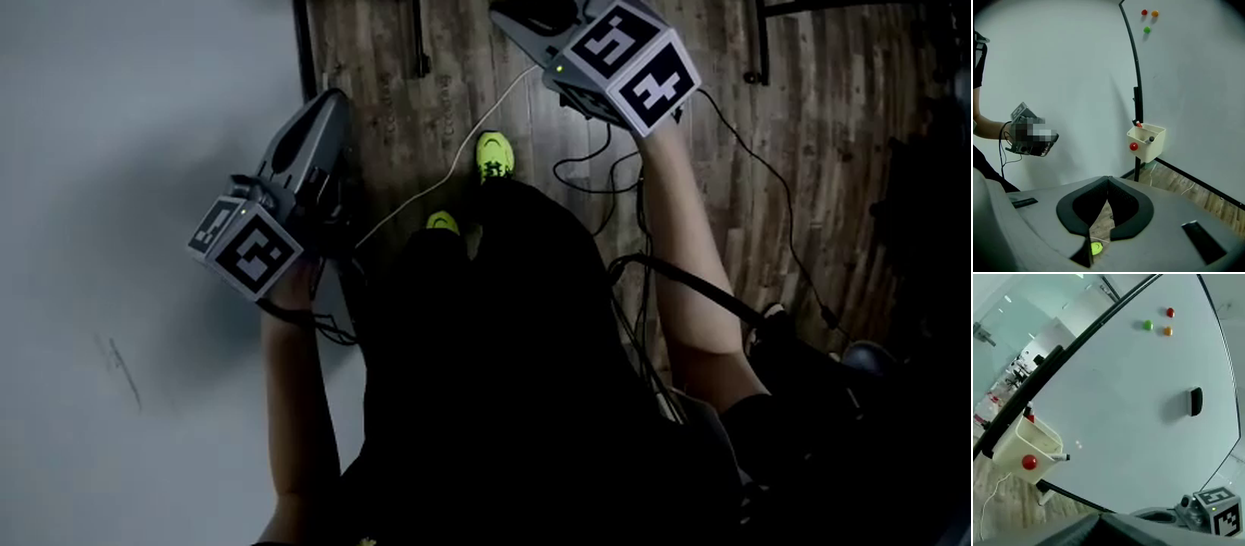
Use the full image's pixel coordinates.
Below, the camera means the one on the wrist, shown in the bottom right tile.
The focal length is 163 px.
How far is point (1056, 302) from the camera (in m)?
1.199
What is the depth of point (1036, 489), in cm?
180.5
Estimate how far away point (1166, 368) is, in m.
0.483
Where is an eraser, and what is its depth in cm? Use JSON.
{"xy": [1195, 401], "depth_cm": 55.4}
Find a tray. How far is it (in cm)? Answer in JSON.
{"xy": [1034, 449], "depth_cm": 31.1}
